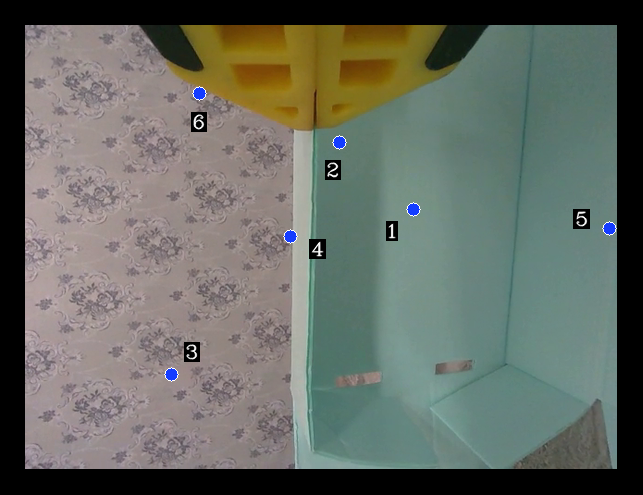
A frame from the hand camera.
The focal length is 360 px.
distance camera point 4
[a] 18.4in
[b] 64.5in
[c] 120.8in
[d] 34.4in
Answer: a
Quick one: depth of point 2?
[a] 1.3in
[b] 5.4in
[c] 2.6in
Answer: b
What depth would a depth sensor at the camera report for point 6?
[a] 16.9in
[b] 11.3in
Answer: a
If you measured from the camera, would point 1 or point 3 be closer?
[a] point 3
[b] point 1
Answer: b
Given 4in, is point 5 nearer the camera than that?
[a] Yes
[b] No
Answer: b
